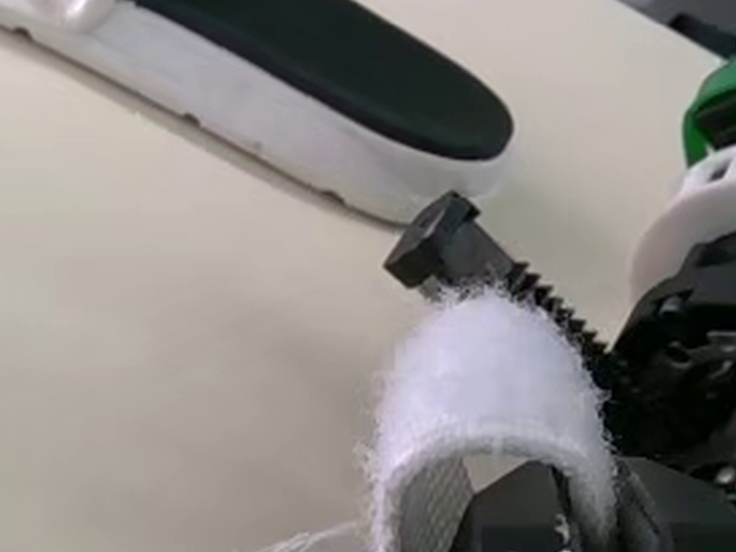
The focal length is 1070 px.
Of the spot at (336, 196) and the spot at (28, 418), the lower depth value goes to the spot at (28, 418).
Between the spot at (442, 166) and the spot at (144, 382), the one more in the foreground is the spot at (144, 382).
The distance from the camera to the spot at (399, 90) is 321 millimeters.
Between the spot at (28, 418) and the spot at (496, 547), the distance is 146 millimeters.
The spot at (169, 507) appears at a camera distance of 196 millimeters.
